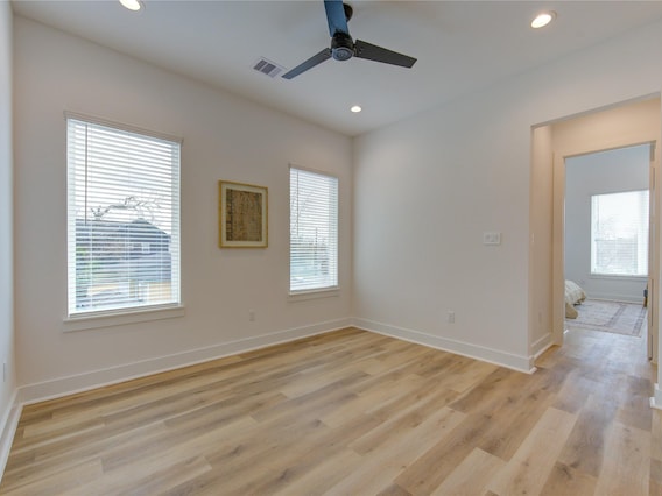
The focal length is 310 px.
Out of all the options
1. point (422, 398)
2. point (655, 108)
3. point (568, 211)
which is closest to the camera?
point (422, 398)

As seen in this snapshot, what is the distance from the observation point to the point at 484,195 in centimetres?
351

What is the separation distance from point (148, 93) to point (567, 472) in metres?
4.27

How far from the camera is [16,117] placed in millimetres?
2352

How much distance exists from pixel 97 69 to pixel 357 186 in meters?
3.35

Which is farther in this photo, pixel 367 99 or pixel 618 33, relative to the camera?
pixel 367 99

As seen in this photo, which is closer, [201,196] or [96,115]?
[96,115]

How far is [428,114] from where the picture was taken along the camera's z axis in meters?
4.00

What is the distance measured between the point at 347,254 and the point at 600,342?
3432 mm

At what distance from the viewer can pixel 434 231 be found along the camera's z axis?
13.0ft

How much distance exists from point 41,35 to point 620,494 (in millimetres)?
4814

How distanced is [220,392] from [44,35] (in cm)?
322

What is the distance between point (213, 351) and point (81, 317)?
1273mm

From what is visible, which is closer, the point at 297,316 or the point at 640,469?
the point at 640,469

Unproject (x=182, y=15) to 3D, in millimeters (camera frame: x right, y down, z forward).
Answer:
(-1123, -1754, 2352)

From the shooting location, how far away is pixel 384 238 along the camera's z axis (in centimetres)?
453

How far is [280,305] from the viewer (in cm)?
406

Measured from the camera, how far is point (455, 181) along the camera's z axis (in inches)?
148

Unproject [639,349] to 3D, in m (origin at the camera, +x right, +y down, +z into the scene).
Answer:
(3.60, 1.19, 3.76)

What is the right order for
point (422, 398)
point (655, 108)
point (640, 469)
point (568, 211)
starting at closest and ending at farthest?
1. point (640, 469)
2. point (422, 398)
3. point (655, 108)
4. point (568, 211)

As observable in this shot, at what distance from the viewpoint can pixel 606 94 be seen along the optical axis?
271 centimetres

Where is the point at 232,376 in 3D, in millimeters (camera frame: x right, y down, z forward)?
(-936, 1222, 2965)

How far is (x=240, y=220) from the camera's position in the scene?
3635 millimetres
